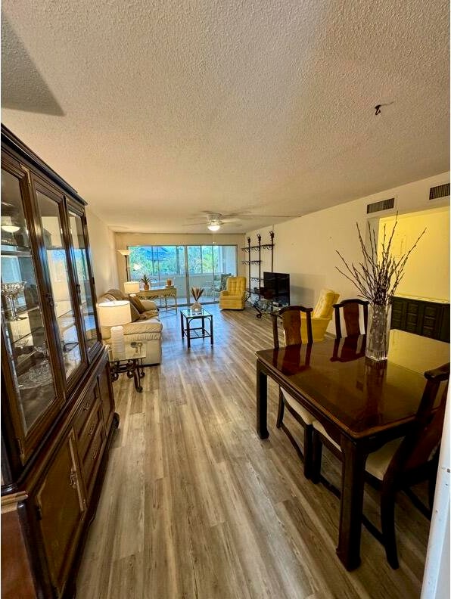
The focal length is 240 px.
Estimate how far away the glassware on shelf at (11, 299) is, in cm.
114.9
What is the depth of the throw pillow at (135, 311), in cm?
460.5
